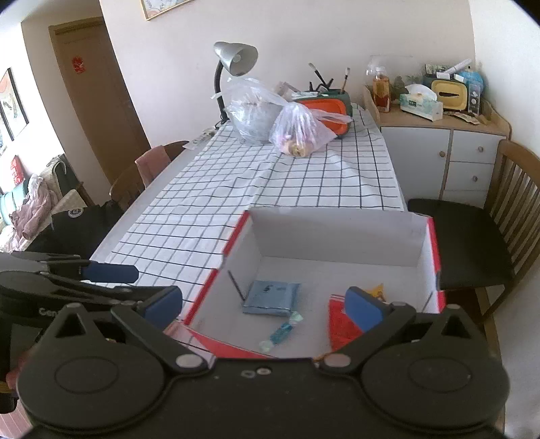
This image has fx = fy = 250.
**Guess how far the red snack bag is from the lens. Report lengths in centimeters. Number only.**
29.2

**Tell me the distance between the spot at pixel (249, 276) and the spot at pixel (309, 312). Report lengths in centimeters. Number only.**
11.6

**What's the camera's distance to the spot at pixel (179, 144), in centimeters? Number only.**
104.8

**Depth-wise, which is further back, the blue packet at (271, 297) or the spot at pixel (251, 176)?**
spot at pixel (251, 176)

**Calculate the distance from the teal wrapped candy at (280, 333) to the spot at pixel (243, 150). Report lengths in centimeters. Number only.**
68.6

**Find the depth of the red-edged white cardboard box at (341, 222). Report lengths in centimeters. Number only.**
35.3

